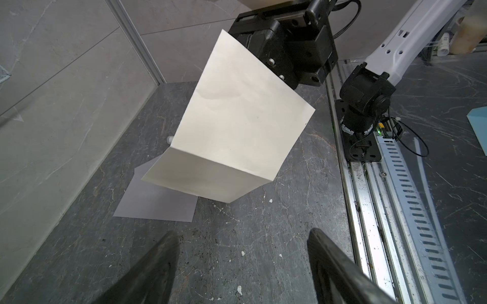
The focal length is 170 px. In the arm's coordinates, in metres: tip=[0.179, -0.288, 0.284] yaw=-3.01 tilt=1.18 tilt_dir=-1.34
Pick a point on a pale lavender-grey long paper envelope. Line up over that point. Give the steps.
Pale lavender-grey long paper envelope: at (151, 202)
Going straight down, the gripper lands at: (277, 280)
Error right in the image: about -0.296 m
Error up in the image: about 0.156 m
Image right, in the arm's axes = (cos(yaw), sin(yaw)) = (cos(-3.01), sin(-3.01)) = (-0.991, -0.131)
Image up, in the arm's axes = (-sin(yaw), cos(yaw)) = (0.131, -0.991)
Move = error right * image right + error up * image up = -0.296 * (-0.991, -0.131) + 0.156 * (0.131, -0.991) = (0.314, -0.116) m
Goal = tip + move = (0.179, -0.288) + (0.314, -0.116) = (0.493, -0.404) m
Distance to move = sqrt(0.314^2 + (-0.116)^2) = 0.335 m
Lined up already (within 0.02 m)? 0.335 >= 0.02, so no
